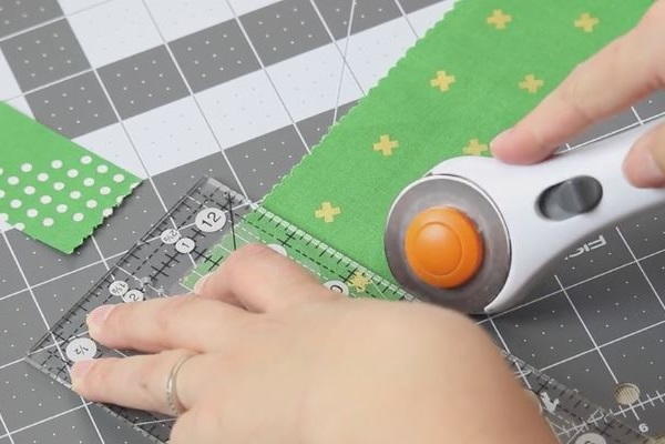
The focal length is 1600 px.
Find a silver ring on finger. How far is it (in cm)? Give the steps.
Position in the image: (173, 387)
Edge pixels: (173, 415), (182, 356)
Size in pixels = √((182 - 173)² + (415 - 356)²) = 60 px
Real size ≈ 1.8 cm
Depth = focal length · real size / size in pixels = 1600 · 1.8 / 60 = 48.0 cm
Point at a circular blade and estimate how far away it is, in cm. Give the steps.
Position in the image: (484, 225)
Edge pixels: (413, 183), (489, 302)
Size in pixels = √((489 - 413)² + (302 - 183)²) = 141 px
Real size ≈ 4.6 cm
Depth = focal length · real size / size in pixels = 1600 · 4.6 / 141 = 52.2 cm
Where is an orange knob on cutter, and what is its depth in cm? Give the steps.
Position in the image: (443, 248)
Edge pixels: (421, 212), (466, 282)
Size in pixels = √((466 - 421)² + (282 - 212)²) = 83 px
Real size ≈ 2.7 cm
Depth = focal length · real size / size in pixels = 1600 · 2.7 / 83 = 52.0 cm
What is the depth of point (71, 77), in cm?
59.3
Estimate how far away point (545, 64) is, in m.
0.584
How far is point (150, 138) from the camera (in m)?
0.582
